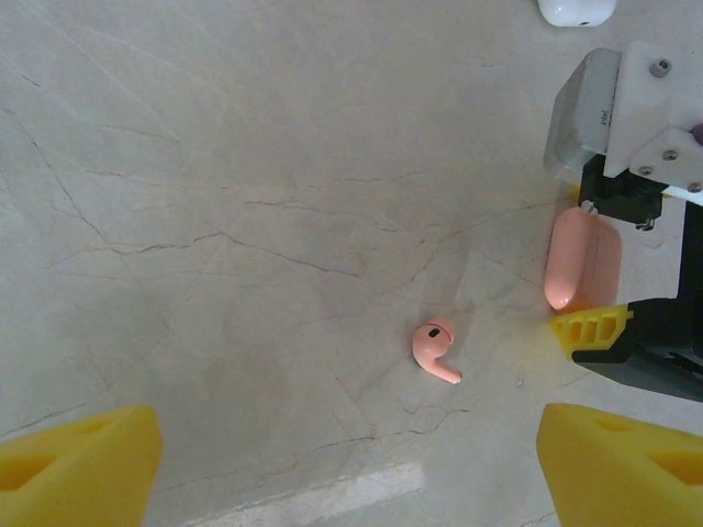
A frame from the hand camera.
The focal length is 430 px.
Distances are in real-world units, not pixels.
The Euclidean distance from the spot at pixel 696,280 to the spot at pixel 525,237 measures 3.4 in.
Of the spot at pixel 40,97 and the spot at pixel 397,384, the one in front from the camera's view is the spot at pixel 40,97.
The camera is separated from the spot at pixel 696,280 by 6.0 in.
